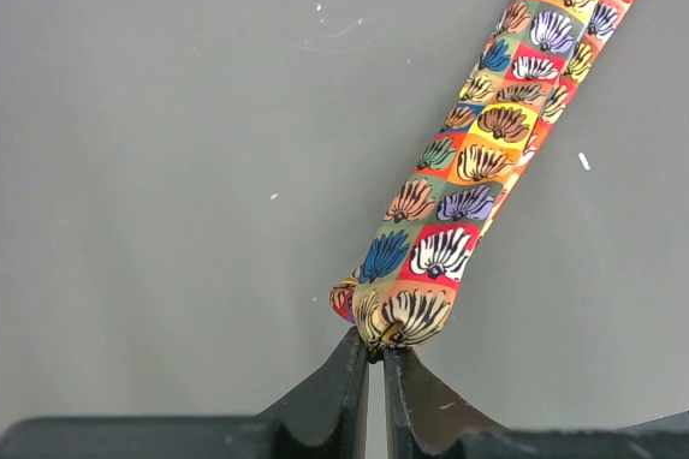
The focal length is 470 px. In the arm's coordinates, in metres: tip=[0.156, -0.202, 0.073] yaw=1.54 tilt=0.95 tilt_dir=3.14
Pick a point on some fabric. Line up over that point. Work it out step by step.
Fabric: pixel (550, 36)
Going straight down, the gripper lands at: (375, 332)
Offset right in the image: about 0.073 m
Offset up in the image: about 0.120 m
Image right, in the arm's axes = (cos(yaw), sin(yaw)) = (cos(1.54), sin(1.54)) = (0.031, 1.000)
Image up, in the arm's axes = (-sin(yaw), cos(yaw)) = (-1.000, 0.031)
Move = offset right * image right + offset up * image up = 0.073 * (0.031, 1.000) + 0.120 * (-1.000, 0.031) = (-0.118, 0.077) m
New position = tip + move = (0.156, -0.202) + (-0.118, 0.077) = (0.038, -0.125) m
Length of the move = sqrt((-0.118)^2 + 0.077^2) = 0.141 m
Lined up to begin with (within 0.02 m)? 0.141 >= 0.02, so no
